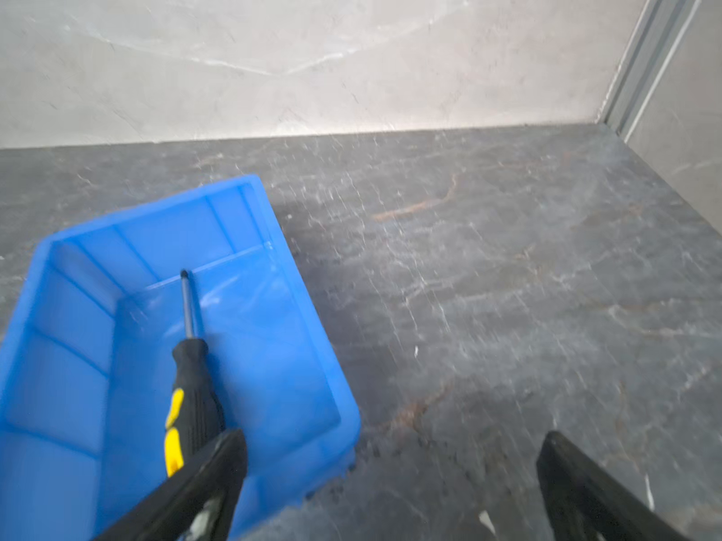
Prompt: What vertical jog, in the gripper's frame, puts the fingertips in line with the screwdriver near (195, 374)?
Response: Down by 3.6cm.

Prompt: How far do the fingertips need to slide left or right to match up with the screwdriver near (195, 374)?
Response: Left by 10.7cm.

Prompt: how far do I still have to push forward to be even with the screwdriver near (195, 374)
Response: 6.4cm.

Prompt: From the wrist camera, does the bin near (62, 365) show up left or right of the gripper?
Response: Left.

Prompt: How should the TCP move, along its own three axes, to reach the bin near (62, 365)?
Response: Left by 16.9cm, down by 2.4cm, forward by 5.8cm.

